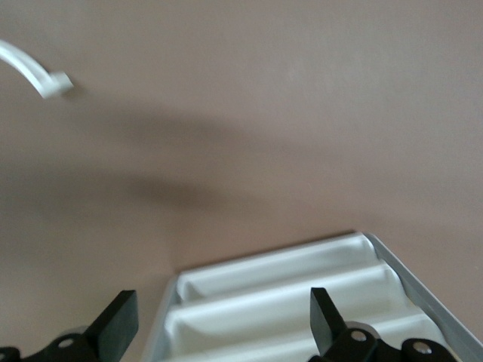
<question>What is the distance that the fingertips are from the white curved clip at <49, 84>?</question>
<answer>11.4 in</answer>
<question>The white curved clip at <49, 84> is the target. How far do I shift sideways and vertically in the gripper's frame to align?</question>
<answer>left 7.6 in, up 6.0 in</answer>
